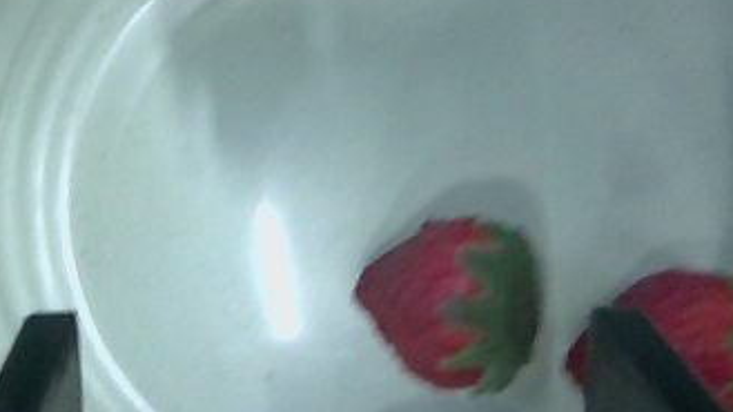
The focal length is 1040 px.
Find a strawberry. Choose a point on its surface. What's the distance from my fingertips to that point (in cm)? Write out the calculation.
Where the fingertips would meet: at (333, 360), depth ≈ 15.9 cm
Strawberry: at (451, 295), depth ≈ 18.4 cm
Forward = object depth - fingertip depth = 18.4 - 15.9 = 2.5 cm
Right of the fingertips ≈ 2.3 cm
Down from the fingertips ≈ -0.6 cm
Distance = √(forward² + right² + down²) = √(2.5² + 2.3² + (-0.6)²) = 3.4 cm
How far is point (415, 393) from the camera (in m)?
0.220
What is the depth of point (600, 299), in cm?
20.7
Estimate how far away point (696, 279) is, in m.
0.196
